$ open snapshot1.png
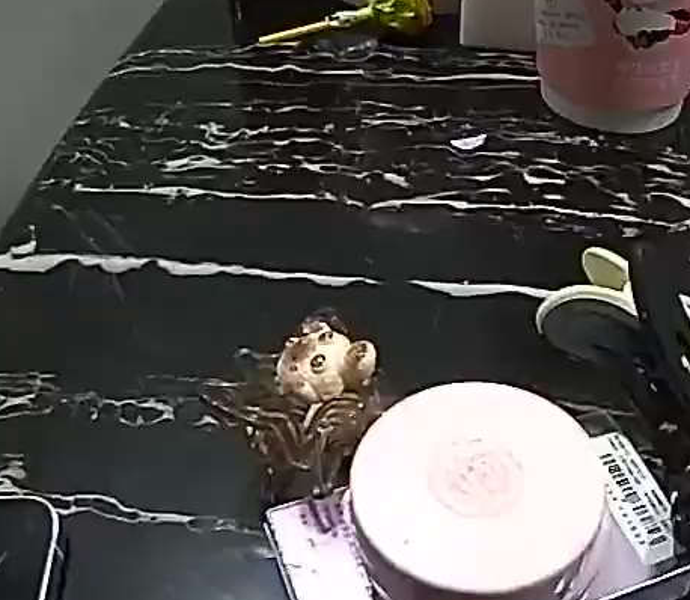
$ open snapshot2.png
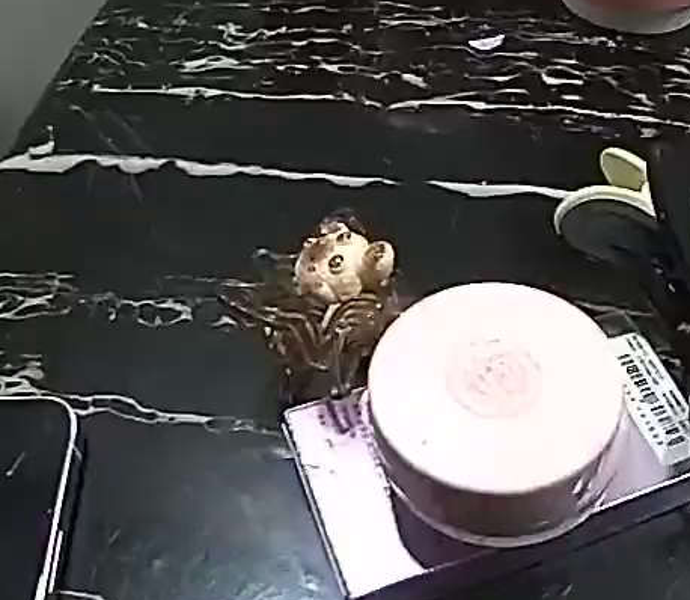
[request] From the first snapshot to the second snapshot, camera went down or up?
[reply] Down.
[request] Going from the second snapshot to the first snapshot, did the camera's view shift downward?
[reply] No.
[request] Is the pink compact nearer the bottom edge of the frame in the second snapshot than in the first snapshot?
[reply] No.
